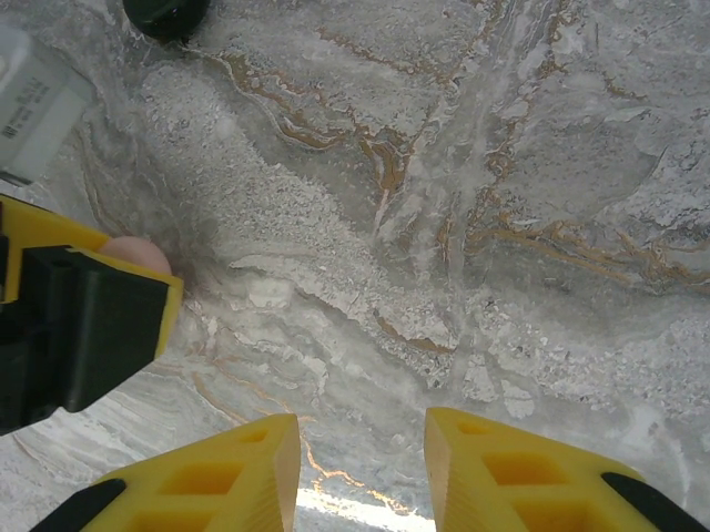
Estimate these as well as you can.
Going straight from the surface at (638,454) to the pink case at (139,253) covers 24cm.
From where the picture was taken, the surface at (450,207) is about 20cm away.
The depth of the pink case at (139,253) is 21cm.
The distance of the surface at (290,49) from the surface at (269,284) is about 12cm.
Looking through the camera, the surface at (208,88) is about 24cm away.
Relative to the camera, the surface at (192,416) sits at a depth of 23cm.
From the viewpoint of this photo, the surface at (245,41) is 23cm away.
